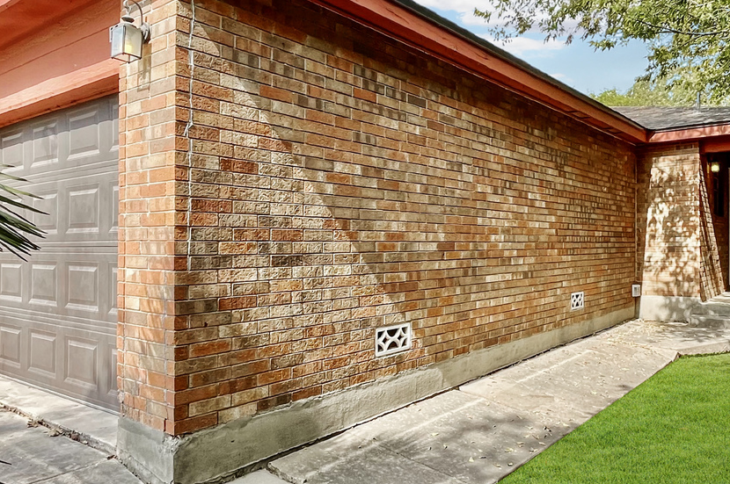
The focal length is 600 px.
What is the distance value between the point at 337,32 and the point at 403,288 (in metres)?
2.08

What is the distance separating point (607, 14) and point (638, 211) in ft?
13.5

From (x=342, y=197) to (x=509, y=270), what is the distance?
264 centimetres

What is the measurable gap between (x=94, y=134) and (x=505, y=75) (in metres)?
3.63

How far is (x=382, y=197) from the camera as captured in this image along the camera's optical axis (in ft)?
15.5

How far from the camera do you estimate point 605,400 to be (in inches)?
208

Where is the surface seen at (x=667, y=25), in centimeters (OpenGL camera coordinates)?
(511, 365, -941)

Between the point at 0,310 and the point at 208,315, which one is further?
the point at 0,310

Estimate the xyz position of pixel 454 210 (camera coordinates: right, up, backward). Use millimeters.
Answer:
(843, 312, -5515)

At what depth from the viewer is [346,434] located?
14.5 ft

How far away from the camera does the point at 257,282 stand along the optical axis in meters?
3.85

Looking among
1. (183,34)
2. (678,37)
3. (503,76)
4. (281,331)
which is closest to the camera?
(183,34)

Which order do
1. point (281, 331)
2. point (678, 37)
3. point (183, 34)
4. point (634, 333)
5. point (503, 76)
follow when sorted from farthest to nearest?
point (678, 37)
point (634, 333)
point (503, 76)
point (281, 331)
point (183, 34)

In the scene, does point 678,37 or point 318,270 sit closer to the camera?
point 318,270

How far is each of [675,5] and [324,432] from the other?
8.68m

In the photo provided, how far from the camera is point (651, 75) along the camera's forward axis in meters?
12.5

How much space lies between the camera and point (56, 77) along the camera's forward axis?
4.70 m

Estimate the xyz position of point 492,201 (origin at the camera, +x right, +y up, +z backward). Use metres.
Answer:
(1.32, 0.43, -6.02)

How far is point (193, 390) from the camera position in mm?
3570

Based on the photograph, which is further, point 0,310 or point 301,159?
point 0,310

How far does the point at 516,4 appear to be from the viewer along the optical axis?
12.1 m

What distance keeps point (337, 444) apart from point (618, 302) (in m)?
6.10

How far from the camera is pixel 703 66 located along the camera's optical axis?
1063 cm
